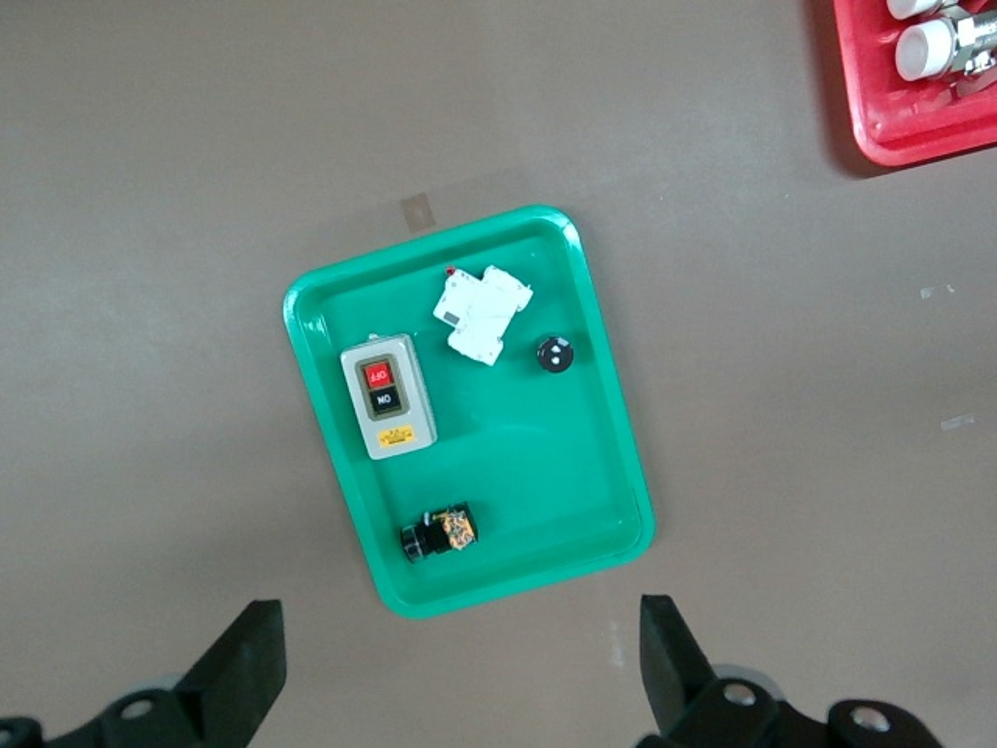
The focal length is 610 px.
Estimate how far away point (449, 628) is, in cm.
59.2
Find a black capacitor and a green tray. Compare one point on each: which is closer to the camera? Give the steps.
Black capacitor: at (555, 354), depth: about 50.0 cm
Green tray: at (535, 448), depth: about 56.3 cm
Compare the depths: 50.0 < 56.3
Answer: black capacitor
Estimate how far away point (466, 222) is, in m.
0.532
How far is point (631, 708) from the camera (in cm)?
60.7
